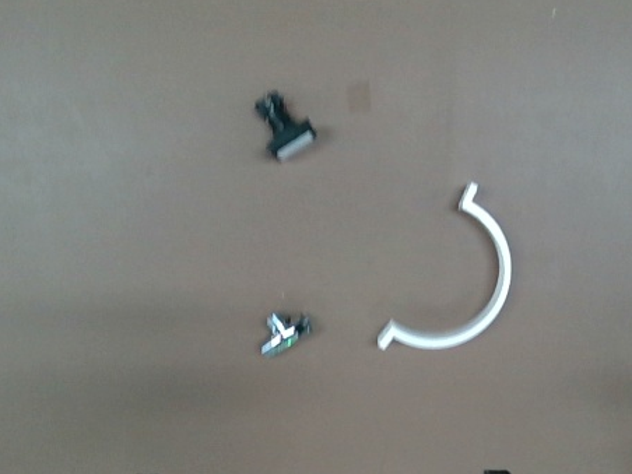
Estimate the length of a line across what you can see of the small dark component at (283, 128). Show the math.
Physical span ≈ 6.3 cm
Edge pixels: (263, 98), (298, 150)
Apparent span = √((298 - 263)² + (150 - 98)²) = 63 px
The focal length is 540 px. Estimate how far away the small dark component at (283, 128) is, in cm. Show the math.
Depth = focal length · physical span / apparent span = 540 · 6.3 / 63 = 54.0 cm
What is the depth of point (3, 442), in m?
0.614
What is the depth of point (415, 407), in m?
0.605
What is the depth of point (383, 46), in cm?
55.3
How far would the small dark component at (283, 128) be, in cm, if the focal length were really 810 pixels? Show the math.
Depth = focal length · physical span / apparent span = 810 · 6.3 / 63 = 81.0 cm
